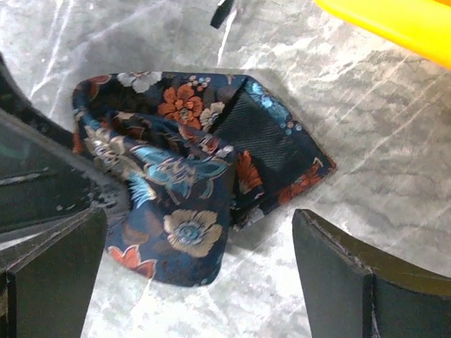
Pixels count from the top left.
Along the tool's pointing axis, how far past the tip is the screwdriver located at (229,2), in cm?
=> 9.0 cm
How far left or right of the fingertips is the screwdriver located at (229,2), in cm?
=> 1.3 cm right
